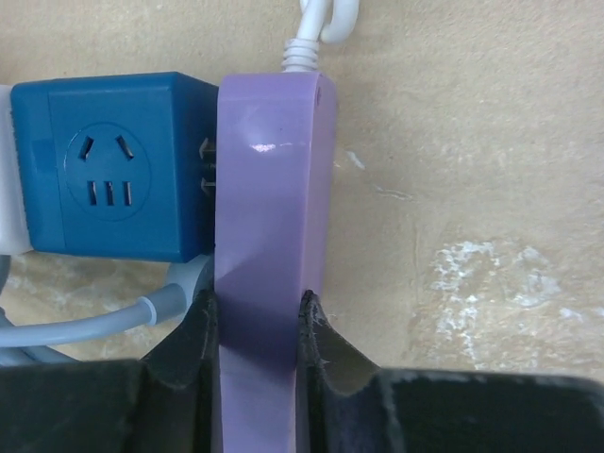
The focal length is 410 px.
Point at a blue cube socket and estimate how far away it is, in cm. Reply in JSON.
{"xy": [117, 131], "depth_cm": 12.4}
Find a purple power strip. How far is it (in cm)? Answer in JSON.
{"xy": [276, 136], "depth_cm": 11.7}
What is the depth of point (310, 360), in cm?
8.7
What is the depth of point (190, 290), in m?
0.145
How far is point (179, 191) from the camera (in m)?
0.126
